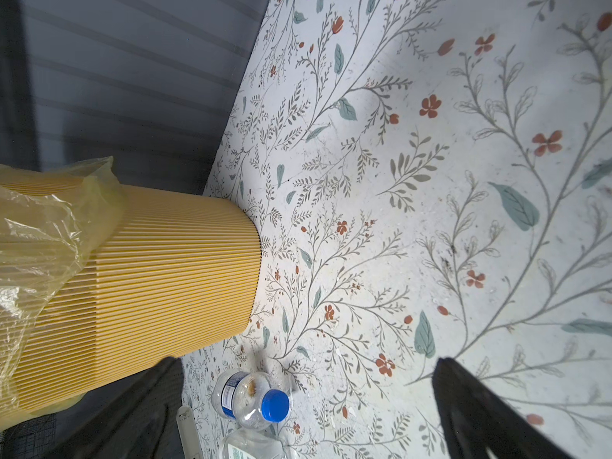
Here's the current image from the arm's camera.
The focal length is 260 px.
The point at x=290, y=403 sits 35 centimeters from the camera.
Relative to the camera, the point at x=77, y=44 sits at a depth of 36 centimeters.
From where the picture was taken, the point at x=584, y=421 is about 14 centimeters away.
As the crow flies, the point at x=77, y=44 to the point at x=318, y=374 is 52 centimeters.
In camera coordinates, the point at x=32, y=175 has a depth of 27 centimeters.
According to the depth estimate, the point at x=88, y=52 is 37 centimeters from the camera.
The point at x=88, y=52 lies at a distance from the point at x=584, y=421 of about 61 centimeters.
